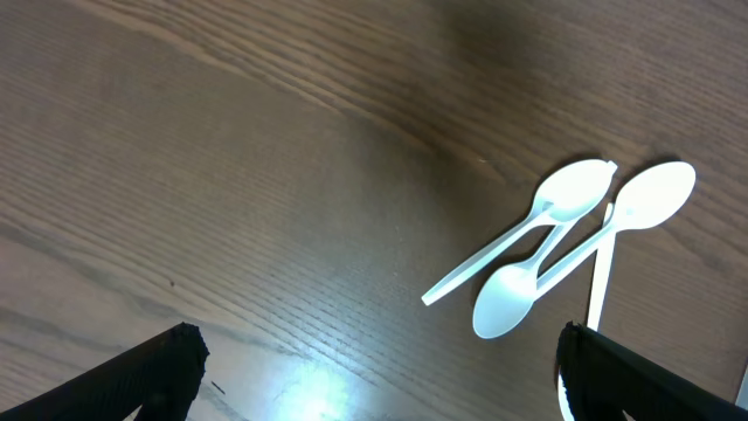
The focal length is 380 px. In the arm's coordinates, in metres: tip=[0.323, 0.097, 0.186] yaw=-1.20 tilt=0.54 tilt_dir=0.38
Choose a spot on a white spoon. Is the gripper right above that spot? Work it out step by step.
White spoon: pixel (573, 191)
Going straight down, the gripper lands at: (375, 276)
Error right in the image ≈ 0.149 m
Error up in the image ≈ 0.066 m
Image right, in the arm's axes = (cos(yaw), sin(yaw)) = (cos(-1.20), sin(-1.20)) = (0.362, -0.932)
Image up, in the arm's axes = (-sin(yaw), cos(yaw)) = (0.932, 0.362)
Move = error right × image right + error up × image up = 0.149 × (0.362, -0.932) + 0.066 × (0.932, 0.362) = (0.115, -0.115) m
Goal = tip + move = (0.323, 0.097) + (0.115, -0.115) = (0.438, -0.018) m
Distance to move = √(0.115² + (-0.115)²) = 0.163 m
Lined up (within 0.02 m)? 0.163 ≥ 0.02, so no
